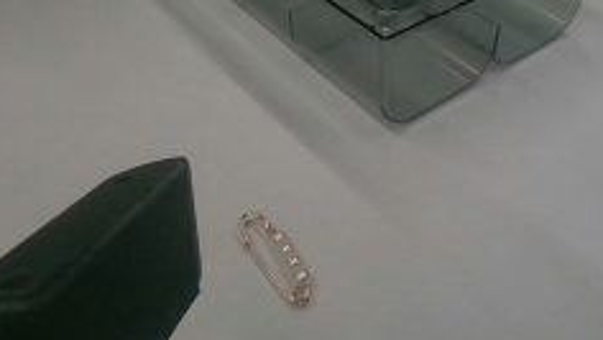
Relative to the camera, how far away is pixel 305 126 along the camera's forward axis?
0.22 m

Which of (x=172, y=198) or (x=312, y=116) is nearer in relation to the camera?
(x=172, y=198)

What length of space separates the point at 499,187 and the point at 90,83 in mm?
172

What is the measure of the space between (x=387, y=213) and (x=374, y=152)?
2.9 cm

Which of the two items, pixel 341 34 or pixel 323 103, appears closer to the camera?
pixel 341 34

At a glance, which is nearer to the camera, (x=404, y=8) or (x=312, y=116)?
(x=404, y=8)

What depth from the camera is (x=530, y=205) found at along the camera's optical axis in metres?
0.18

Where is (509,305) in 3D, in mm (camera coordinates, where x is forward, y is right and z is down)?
(158, 61, 40)

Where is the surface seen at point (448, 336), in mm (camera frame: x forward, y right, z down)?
(154, 41, 47)

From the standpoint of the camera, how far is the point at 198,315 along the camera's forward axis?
0.548 feet

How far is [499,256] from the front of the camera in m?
0.17

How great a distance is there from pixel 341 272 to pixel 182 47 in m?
0.14

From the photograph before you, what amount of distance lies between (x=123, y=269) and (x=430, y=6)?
5.68 inches

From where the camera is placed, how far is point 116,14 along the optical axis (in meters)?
0.28

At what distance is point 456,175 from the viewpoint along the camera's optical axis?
0.19 m

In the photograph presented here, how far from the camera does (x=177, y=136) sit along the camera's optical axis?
0.22m

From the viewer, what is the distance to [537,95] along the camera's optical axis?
0.721 ft
